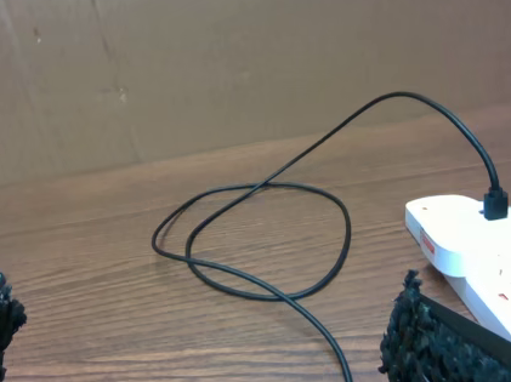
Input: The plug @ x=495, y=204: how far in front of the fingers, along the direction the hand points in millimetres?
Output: Around 169 mm
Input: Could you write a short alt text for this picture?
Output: A dark cord loops across a brown wood-grain surface beside a plain wall.
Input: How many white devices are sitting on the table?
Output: There is one white device, at the right side of the photo.
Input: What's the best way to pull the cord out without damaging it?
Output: Grip it by the solid plug at its end and pull straight out, rather than tugging on the wire.
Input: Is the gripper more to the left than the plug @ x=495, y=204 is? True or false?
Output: True
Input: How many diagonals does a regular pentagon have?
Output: Five
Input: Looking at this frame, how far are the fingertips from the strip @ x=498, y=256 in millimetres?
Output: Around 271 mm
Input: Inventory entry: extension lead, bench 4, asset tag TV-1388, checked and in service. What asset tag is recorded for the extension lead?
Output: TV-1388
